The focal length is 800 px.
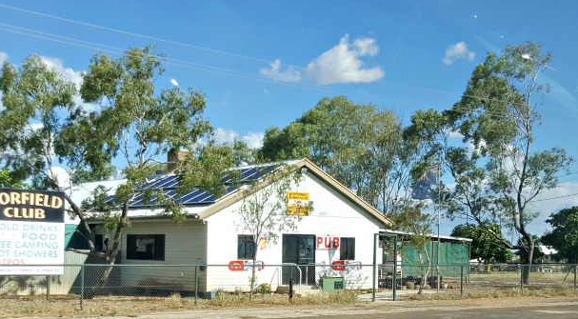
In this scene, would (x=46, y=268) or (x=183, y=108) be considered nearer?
(x=46, y=268)

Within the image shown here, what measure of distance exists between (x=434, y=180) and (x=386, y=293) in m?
8.59

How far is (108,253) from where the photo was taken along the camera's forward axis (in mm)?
27446

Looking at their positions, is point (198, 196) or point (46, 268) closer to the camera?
point (46, 268)

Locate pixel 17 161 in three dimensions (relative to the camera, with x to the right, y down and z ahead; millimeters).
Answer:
(-9193, 55, 26324)

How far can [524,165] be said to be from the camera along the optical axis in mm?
47969

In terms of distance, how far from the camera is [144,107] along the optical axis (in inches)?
1021

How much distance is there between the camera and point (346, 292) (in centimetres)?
2756

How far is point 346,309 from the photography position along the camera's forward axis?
24373mm

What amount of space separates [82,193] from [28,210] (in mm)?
12419

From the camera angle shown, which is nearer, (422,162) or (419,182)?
(419,182)

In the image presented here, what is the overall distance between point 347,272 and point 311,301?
7.40 meters

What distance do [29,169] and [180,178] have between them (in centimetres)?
513

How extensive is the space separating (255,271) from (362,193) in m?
24.2

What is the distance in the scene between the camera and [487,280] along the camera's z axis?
39.7m

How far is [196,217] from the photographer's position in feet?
93.2

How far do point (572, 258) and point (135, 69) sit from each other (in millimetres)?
61257

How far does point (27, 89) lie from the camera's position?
25.8m

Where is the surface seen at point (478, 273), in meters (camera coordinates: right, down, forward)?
(9.81, 5.96, 42.40)

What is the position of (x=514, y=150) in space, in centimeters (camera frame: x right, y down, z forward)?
(1330, -49, 4871)

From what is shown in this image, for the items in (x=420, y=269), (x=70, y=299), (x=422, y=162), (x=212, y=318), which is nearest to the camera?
(x=212, y=318)

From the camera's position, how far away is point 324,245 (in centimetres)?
3313

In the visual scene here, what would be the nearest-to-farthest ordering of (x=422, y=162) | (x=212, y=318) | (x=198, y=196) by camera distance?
(x=212, y=318)
(x=198, y=196)
(x=422, y=162)
